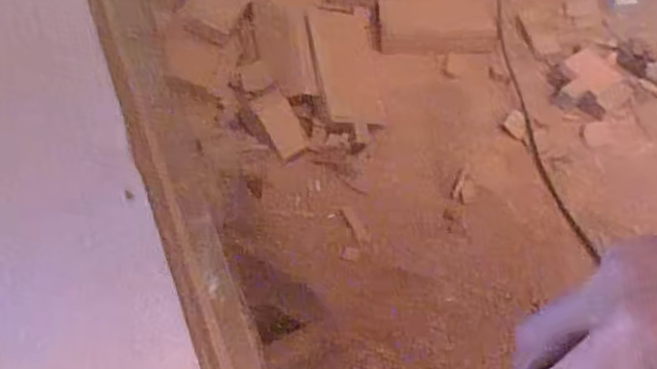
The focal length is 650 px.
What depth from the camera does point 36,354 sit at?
0.994ft

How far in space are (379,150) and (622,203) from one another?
17.50 inches

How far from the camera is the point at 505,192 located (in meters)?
1.173

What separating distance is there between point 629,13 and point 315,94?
743mm

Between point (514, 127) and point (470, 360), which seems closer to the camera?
point (470, 360)

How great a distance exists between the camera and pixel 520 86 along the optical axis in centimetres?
127.3

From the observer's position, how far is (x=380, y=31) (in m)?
1.323

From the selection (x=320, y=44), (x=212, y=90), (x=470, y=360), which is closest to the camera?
(x=470, y=360)

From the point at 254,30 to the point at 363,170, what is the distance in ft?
1.159

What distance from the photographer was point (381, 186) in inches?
45.46

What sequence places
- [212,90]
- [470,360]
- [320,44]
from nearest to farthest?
[470,360]
[212,90]
[320,44]

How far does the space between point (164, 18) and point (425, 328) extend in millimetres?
717

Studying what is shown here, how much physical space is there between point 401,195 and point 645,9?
0.735 meters

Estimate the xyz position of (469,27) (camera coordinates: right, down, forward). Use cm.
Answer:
(29.4, -32.6, 134.3)

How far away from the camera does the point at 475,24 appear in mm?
1351

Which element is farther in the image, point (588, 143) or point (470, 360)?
point (588, 143)

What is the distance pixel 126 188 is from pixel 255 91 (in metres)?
0.858

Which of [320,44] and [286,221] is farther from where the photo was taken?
[320,44]

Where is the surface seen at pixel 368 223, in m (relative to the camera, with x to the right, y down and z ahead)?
(0.070, 0.068, 1.124)

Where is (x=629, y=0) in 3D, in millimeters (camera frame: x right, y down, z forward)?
(665, -407, 1429)

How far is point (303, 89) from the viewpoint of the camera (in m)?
1.198

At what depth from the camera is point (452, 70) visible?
1296 mm

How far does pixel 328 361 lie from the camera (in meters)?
1.018
